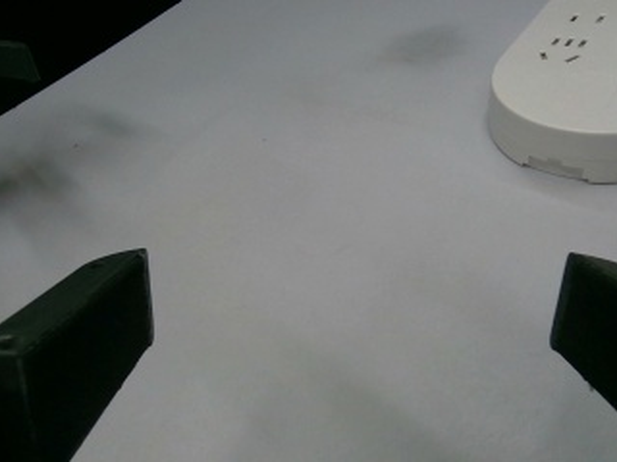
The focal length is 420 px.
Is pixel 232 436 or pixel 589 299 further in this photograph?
pixel 232 436

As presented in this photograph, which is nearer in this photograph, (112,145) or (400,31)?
(400,31)

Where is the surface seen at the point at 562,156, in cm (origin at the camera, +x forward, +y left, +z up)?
(18.9, -11.5, 3.4)

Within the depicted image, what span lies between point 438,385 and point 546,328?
47mm

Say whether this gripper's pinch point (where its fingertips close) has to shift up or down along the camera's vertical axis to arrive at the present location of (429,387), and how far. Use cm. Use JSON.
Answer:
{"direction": "down", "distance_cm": 5.1}

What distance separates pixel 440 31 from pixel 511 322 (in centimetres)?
24.3

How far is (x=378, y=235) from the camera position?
21.1 cm

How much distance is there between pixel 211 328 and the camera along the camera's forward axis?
206 mm

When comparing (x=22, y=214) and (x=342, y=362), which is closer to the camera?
(x=342, y=362)

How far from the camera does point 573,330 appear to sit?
0.085 metres

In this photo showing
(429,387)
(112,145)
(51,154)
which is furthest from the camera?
(51,154)

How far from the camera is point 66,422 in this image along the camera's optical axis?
0.203ft

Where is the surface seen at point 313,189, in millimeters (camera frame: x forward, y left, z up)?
(247, -3, 24)

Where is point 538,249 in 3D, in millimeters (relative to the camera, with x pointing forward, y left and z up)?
(180, -99, -8)

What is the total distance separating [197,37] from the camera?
0.461 meters

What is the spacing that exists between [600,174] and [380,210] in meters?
0.100

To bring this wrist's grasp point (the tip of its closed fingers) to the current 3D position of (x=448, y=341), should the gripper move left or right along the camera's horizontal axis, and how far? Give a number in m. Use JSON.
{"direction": "right", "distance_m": 0.047}

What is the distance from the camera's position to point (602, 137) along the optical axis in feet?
0.565

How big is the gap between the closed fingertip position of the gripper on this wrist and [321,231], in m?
0.112

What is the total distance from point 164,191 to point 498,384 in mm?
235

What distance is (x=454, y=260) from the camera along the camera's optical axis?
0.620 ft

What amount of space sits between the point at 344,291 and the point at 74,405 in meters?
0.143

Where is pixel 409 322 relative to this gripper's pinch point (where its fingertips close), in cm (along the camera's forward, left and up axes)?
(6.4, -3.4, -3.0)

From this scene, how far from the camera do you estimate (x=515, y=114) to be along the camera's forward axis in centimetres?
19.4

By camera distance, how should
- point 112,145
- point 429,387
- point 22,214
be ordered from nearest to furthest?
1. point 429,387
2. point 22,214
3. point 112,145

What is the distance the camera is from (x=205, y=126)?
0.332 m
